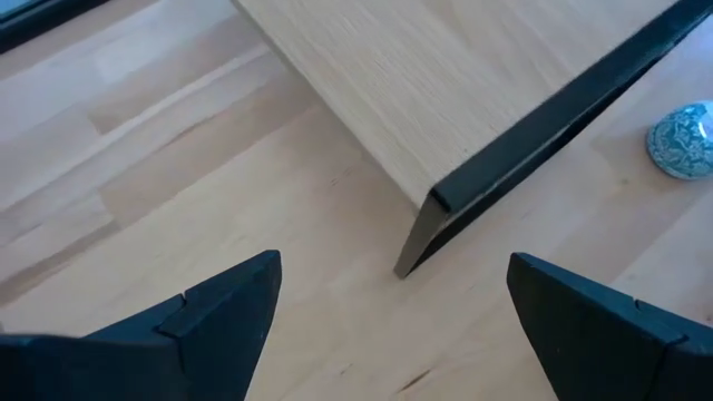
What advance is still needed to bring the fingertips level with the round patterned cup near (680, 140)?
202 millimeters.
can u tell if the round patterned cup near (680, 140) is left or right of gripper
Right.
